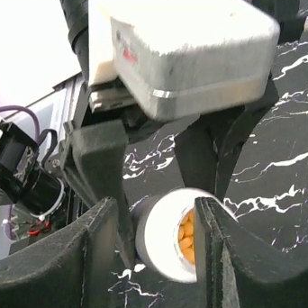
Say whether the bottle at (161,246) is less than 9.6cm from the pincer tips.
Yes
